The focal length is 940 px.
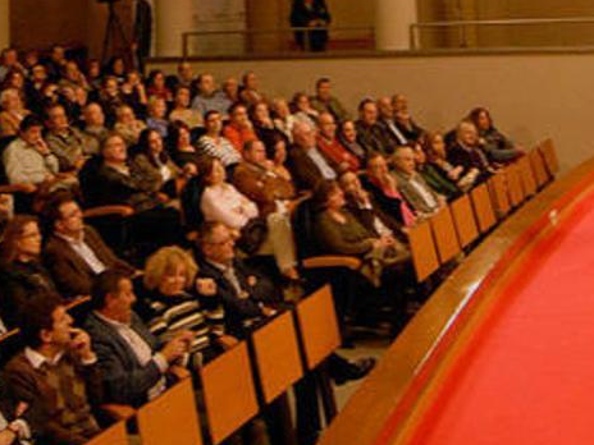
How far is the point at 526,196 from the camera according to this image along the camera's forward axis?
6.29 meters

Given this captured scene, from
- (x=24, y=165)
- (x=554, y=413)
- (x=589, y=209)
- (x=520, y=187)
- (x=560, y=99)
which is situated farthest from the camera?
(x=560, y=99)

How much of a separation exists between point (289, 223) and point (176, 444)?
2251 millimetres

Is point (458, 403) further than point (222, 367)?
No

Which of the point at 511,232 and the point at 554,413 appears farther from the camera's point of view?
the point at 511,232

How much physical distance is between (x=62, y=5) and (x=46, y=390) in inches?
429

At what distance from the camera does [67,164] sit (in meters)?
5.45

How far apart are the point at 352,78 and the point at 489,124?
162 centimetres

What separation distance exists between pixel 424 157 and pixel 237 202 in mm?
2094

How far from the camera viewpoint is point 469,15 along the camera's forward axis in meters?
11.1

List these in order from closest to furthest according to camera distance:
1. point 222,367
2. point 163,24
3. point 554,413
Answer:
1. point 554,413
2. point 222,367
3. point 163,24

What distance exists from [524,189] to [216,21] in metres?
6.77

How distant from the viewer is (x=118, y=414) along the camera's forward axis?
2.81 metres

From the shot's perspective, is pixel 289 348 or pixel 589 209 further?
pixel 589 209

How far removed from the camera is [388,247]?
4.51 metres

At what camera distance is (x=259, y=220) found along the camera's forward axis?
15.2 ft

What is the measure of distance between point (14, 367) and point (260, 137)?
3.90m

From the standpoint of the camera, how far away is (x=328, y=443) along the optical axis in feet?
5.61

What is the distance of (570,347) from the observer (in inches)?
94.6

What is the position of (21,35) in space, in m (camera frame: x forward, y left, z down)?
(12.78, 3.81, -2.59)

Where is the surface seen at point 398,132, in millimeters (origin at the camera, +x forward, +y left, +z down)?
(7349, -795, -706)

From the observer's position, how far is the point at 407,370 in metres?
2.06

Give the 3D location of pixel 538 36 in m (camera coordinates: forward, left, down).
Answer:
(10.96, -2.80, -2.16)
